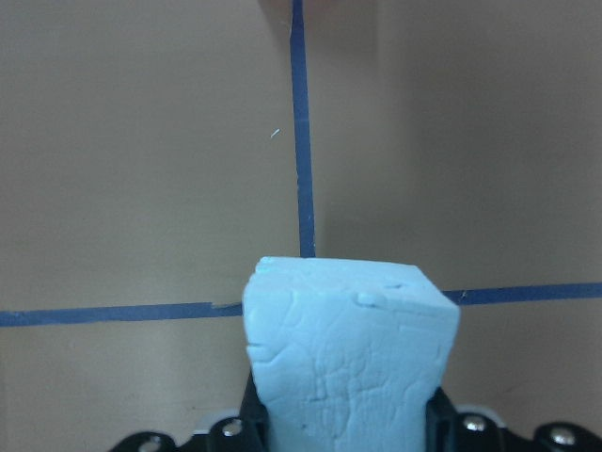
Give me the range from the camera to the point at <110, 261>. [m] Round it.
Maybe 0.29 metres.
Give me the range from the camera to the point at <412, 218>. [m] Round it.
Maybe 0.29 metres.
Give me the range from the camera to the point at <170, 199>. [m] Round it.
Maybe 0.29 metres.
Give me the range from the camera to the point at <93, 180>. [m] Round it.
Maybe 0.29 metres.
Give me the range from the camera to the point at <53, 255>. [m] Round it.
Maybe 0.29 metres.
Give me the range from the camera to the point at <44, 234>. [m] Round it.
Maybe 0.29 metres.
